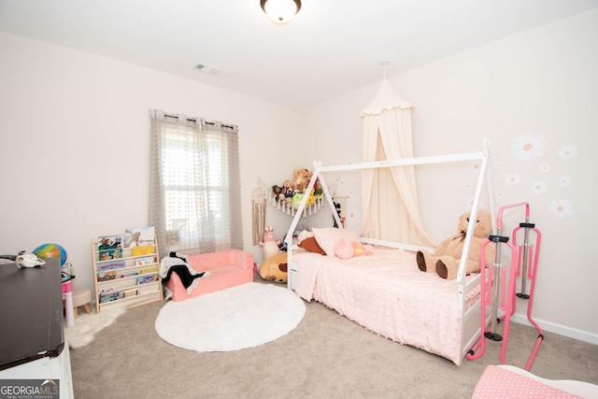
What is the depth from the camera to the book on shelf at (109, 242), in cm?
283.6
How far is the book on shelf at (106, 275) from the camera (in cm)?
276.6
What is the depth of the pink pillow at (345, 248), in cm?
304.9
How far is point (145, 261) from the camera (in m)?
2.980
